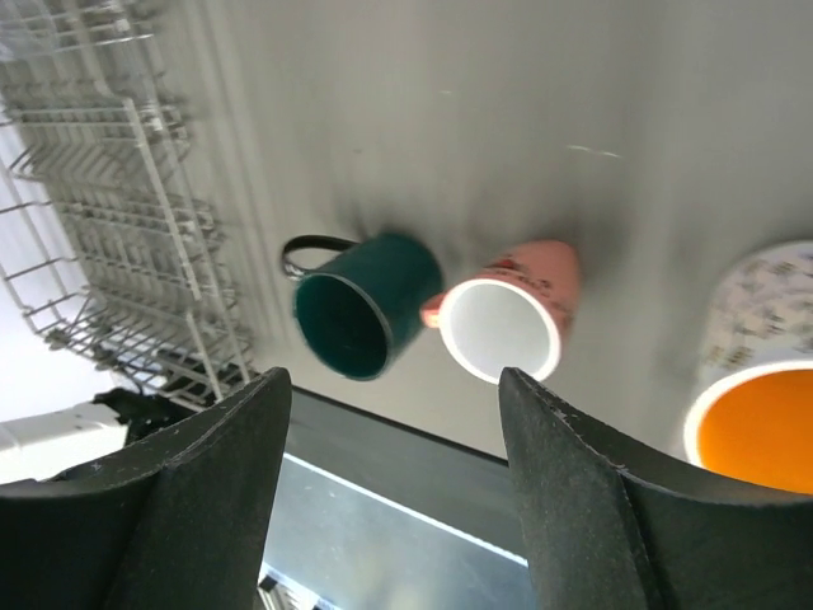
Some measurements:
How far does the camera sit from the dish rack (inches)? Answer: 26.7
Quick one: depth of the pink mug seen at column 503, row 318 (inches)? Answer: 10.9
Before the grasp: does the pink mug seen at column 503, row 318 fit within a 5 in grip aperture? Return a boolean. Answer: true
